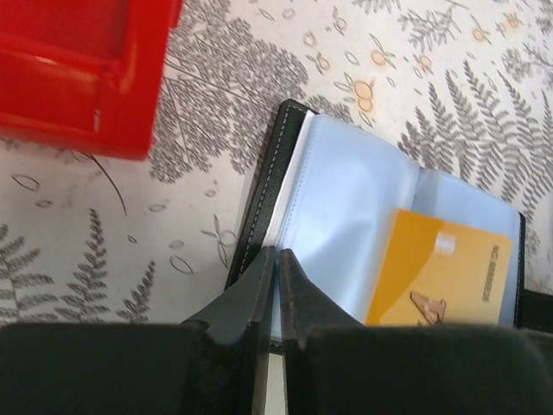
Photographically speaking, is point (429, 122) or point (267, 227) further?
point (429, 122)

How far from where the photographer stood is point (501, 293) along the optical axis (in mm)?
156

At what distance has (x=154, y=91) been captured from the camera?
103mm

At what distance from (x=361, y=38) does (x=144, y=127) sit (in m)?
0.137

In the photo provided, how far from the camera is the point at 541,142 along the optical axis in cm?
23.8

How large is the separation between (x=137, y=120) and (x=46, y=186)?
49mm

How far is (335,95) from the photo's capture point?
18.2 cm

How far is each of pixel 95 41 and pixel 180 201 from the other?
0.069m

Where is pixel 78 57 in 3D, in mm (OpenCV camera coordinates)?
(-52, -39, 98)

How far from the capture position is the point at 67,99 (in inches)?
3.97

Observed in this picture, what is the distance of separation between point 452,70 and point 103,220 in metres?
0.205

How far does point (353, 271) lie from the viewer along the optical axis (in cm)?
16.0

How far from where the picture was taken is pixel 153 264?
0.137m

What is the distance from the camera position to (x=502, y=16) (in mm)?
246

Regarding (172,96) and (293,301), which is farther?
(172,96)

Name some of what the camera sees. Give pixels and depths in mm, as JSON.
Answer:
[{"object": "sleeves", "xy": [338, 190], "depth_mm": 162}, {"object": "tan credit card", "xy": [443, 264], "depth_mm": 160}]

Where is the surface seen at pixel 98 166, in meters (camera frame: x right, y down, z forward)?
(-0.065, -0.015, 0.137)

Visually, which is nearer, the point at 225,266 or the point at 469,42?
the point at 225,266
